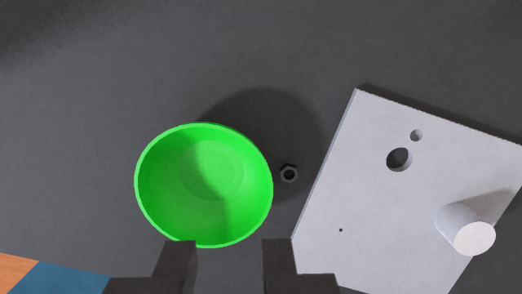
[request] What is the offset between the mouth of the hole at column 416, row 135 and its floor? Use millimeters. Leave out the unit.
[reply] 6
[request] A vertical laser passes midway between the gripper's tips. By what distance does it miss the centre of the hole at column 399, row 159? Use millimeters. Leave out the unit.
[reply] 142
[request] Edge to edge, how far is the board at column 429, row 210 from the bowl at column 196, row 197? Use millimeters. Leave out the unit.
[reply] 48
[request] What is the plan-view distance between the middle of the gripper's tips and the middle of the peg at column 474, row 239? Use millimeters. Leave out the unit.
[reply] 220
